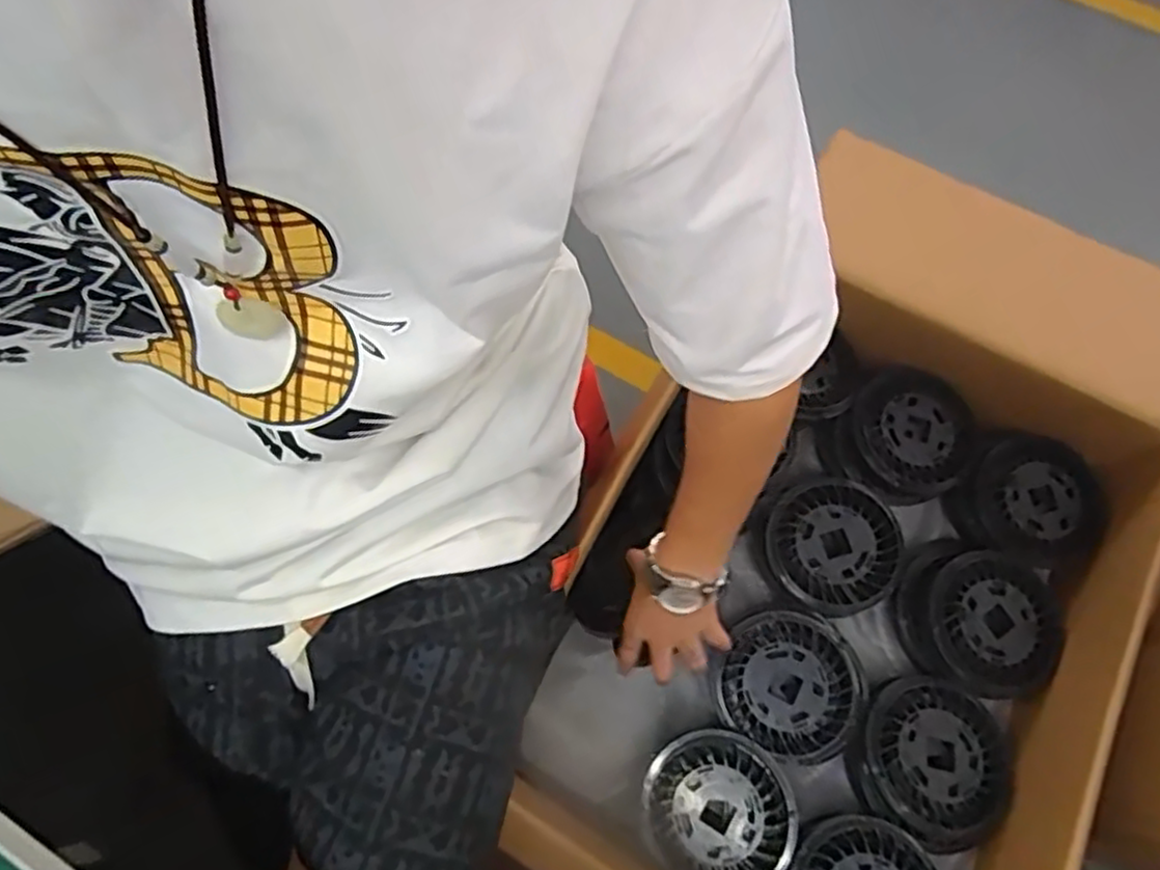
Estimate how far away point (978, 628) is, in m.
0.690
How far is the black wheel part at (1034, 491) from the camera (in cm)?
75.0
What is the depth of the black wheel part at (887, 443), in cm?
77.1
